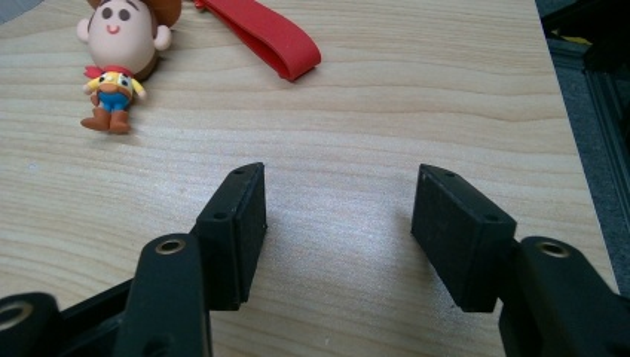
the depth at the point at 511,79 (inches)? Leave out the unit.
5.6

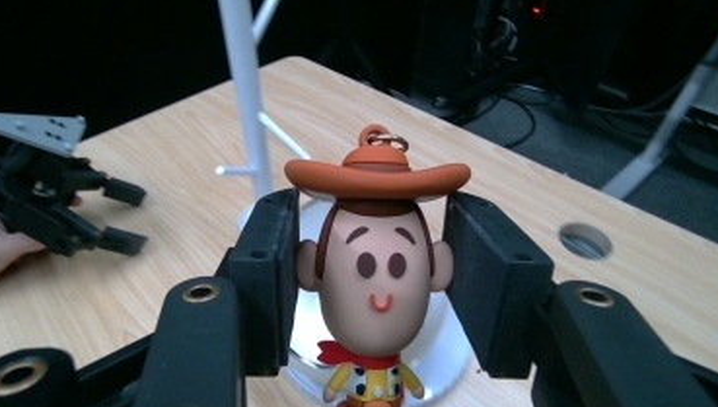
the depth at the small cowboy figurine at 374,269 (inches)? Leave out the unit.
3.6

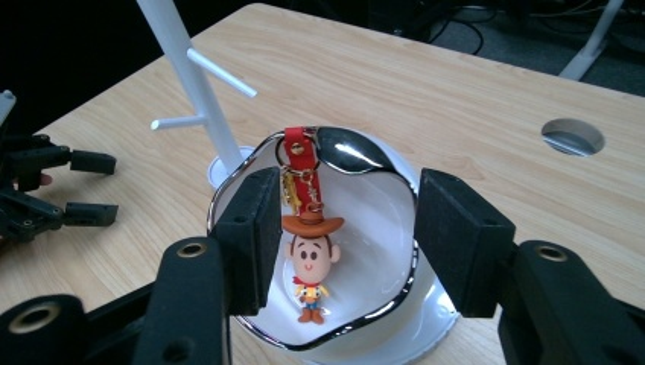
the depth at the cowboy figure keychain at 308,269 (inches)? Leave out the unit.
7.9

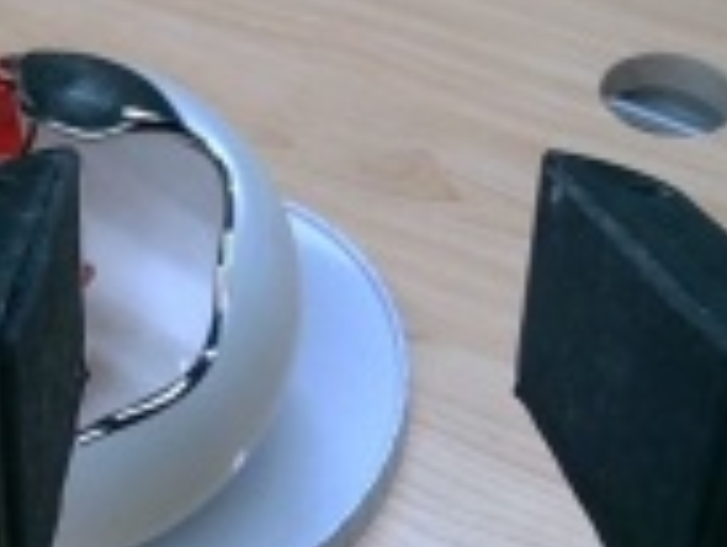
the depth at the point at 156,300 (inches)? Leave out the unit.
12.0

